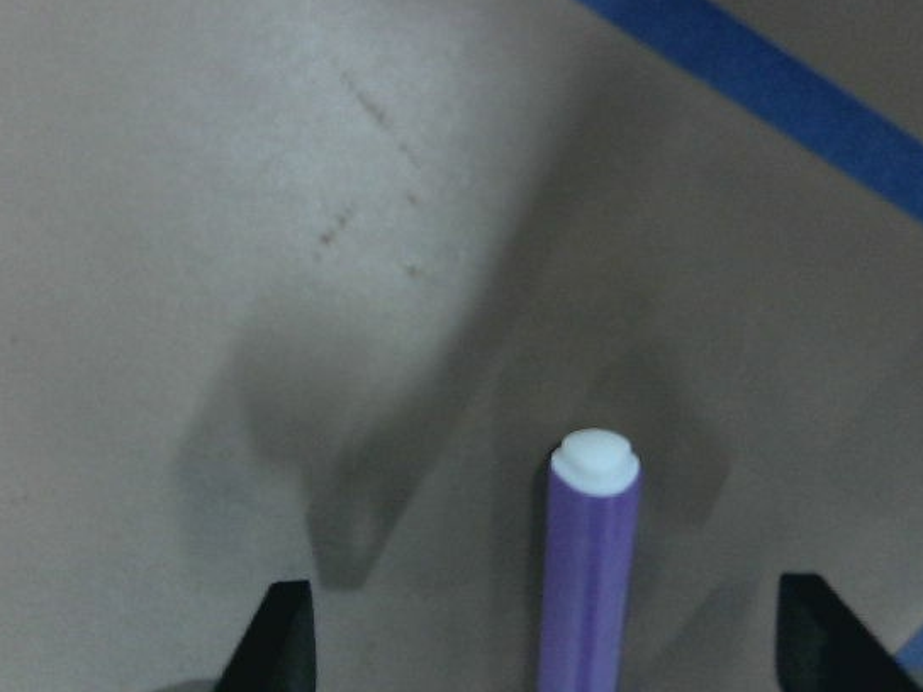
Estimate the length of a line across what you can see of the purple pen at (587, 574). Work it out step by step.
Real size ≈ 1.5 cm
Opposite edges: (545, 572), (628, 577)
Apparent size = √((628 − 545)² + (577 − 572)²) = 83 px
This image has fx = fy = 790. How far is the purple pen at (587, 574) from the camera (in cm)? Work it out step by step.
Distance from the camera = focal length × real size / apparent size = 790 × 1.5 / 83 = 14.3 cm
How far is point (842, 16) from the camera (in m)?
0.117
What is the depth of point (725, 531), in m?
0.152
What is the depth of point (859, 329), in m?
0.136
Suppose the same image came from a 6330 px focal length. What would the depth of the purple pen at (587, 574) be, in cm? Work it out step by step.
Distance from the camera = focal length × real size / apparent size = 6330 × 1.5 / 83 = 114.4 cm
